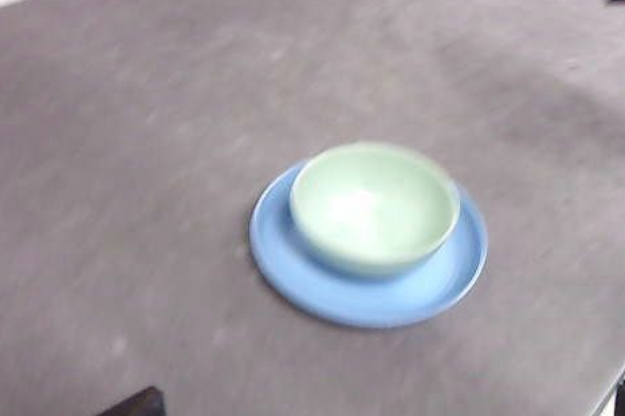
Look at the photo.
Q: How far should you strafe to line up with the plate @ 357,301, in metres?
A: left: 0.029
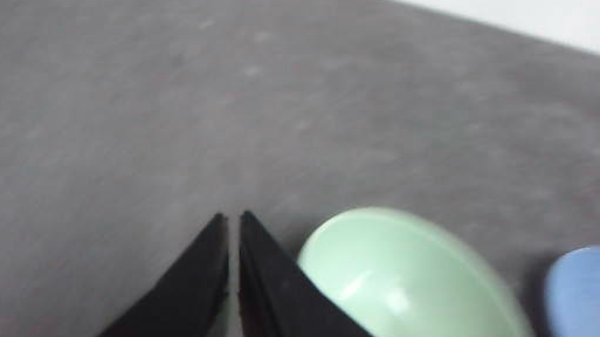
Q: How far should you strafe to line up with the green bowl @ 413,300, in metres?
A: right: 0.117
